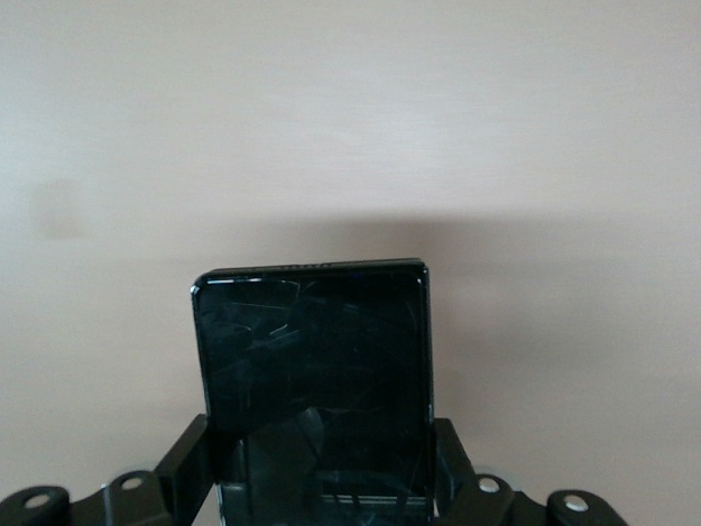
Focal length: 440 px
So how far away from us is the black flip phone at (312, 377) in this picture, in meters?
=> I'd say 0.129 m.
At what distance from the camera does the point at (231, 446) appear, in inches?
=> About 5.3 in.
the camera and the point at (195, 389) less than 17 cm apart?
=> No.
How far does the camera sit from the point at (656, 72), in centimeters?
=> The point at (656, 72) sits about 18.1 cm away.
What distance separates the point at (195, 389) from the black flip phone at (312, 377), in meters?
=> Roughly 0.129 m.
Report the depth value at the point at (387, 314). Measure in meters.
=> Around 0.125 m.
